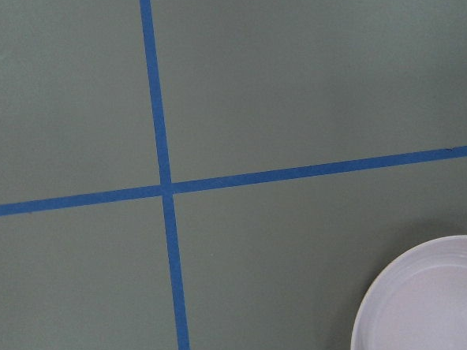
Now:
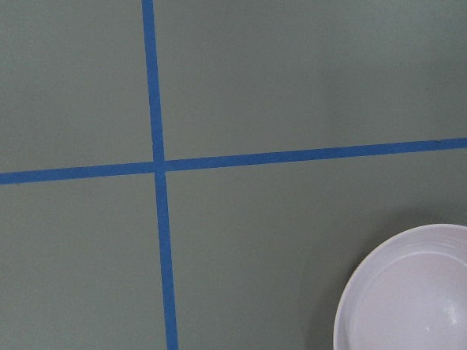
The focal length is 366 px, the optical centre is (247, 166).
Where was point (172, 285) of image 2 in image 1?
[184, 309]
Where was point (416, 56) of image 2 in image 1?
[420, 64]
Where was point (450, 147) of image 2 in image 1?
[463, 155]
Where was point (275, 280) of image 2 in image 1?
[289, 300]
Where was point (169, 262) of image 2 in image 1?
[180, 286]
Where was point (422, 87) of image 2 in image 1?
[429, 95]
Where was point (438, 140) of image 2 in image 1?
[450, 148]
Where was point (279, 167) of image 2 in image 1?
[287, 184]
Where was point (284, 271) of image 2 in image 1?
[297, 290]
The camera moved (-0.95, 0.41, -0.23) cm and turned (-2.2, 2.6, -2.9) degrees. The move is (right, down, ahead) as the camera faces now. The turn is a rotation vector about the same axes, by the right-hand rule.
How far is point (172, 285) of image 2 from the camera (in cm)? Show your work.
In image 1: (184, 309)
Lens distortion: small
Corrected for the turn = (184, 309) rotated by (2.2, -2.6, 2.9) degrees = (161, 291)
Disparity in x = 161 - 172 = -11 px
Pixels from centre = 161 - 247 = -86 px
Depth = (focal length · move right - pixels from centre · move ahead) / disparity = (366 · (-0.95) - (-86) · (-0.23)) / (-11) = (-347.7 - 19.78) / (-11) = -367.48 / (-11) = 33.4 cm
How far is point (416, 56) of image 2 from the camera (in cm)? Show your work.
In image 1: (420, 64)
Lens distortion: small
Corrected for the turn = (420, 64) rotated by (2.2, -2.6, 2.9) degrees = (407, 59)
Disparity in x = 407 - 416 = -9 px, too small to triangulate
Depth ≈ 36.3 cm
